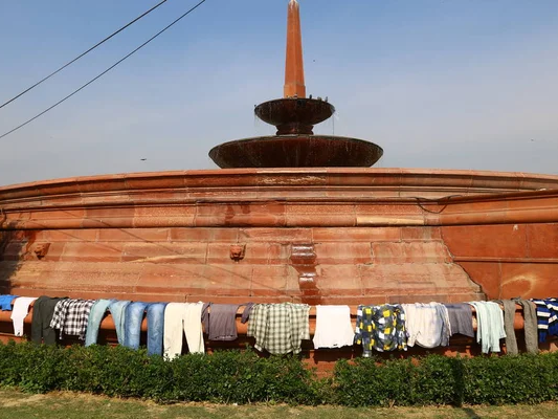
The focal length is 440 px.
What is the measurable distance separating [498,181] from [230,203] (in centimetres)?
440

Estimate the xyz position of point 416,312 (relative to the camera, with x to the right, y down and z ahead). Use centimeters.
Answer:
(159, 119, 516)

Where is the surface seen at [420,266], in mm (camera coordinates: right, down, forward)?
(2015, 813, 6352)

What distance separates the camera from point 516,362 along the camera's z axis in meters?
4.83

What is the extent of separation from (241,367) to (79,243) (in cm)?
373

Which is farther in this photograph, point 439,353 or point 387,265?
point 387,265

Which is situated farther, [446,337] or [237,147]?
[237,147]

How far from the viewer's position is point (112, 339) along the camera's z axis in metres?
5.59

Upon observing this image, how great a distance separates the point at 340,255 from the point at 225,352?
220 cm

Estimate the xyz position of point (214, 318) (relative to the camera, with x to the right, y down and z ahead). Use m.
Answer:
(-0.75, 1.27, 5.15)

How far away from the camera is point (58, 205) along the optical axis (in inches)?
291

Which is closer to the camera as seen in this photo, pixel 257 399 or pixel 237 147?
pixel 257 399

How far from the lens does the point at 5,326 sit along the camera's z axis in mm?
5974

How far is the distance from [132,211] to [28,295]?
6.39ft

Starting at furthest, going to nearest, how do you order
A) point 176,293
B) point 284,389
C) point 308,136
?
point 308,136 > point 176,293 > point 284,389

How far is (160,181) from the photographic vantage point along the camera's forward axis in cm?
681

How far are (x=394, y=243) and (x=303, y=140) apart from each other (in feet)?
13.5

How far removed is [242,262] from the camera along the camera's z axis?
6.23 m

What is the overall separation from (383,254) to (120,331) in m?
3.65

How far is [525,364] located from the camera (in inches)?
190

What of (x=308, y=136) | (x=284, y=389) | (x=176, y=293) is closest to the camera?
(x=284, y=389)

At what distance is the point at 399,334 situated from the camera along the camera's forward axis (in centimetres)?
507

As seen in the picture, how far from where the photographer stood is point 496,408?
4658mm
